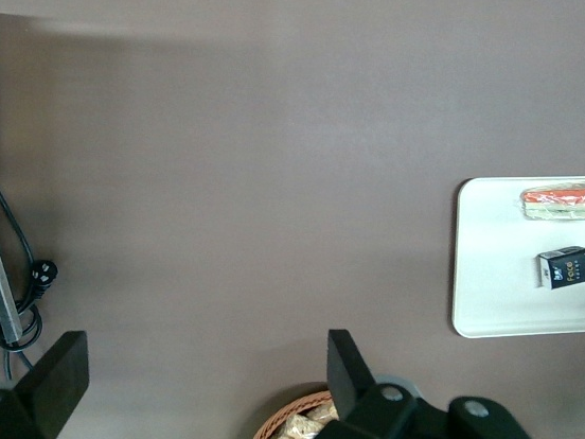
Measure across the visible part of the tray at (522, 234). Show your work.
Actual size ~ 26.1 cm
Endpoints: (522, 178), (522, 334)
Size in pixels = 334 - 178 = 156 px
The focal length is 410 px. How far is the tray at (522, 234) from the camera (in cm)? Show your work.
Depth = focal length * actual size / size in pixels = 410 * 26.1 / 156 = 68.6 cm
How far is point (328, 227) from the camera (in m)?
0.62
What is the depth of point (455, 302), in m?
0.66
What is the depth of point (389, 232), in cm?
63.3
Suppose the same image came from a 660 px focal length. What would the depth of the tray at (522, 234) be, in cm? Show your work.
Depth = focal length * actual size / size in pixels = 660 * 26.1 / 156 = 110.4 cm
